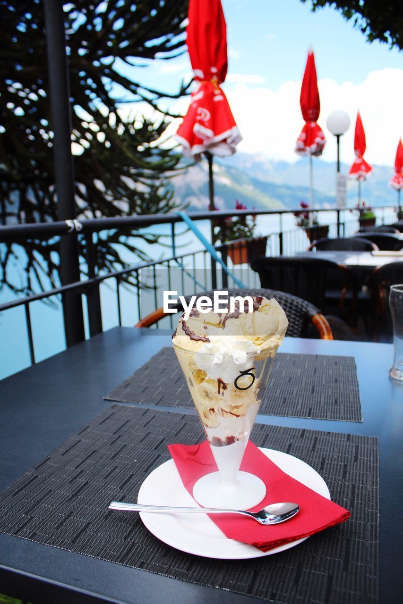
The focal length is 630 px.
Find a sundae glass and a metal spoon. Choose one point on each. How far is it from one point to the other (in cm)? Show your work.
Sundae glass: pixel (228, 390), depth ≈ 60.5 cm
Metal spoon: pixel (261, 515), depth ≈ 61.1 cm
Gap across the image ≈ 12.5 cm
Depth gap = 61.1 - 60.5 = 0.6 cm
Total distance = √(gap across the image² + depth gap²) = √(12.5² + 0.6²) = 12.5 cm
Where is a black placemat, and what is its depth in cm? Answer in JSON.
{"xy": [280, 392], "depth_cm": 100.0}
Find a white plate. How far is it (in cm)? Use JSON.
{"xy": [201, 524], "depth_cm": 61.2}
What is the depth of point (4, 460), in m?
0.786
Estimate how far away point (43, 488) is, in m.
0.716
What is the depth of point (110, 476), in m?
0.733
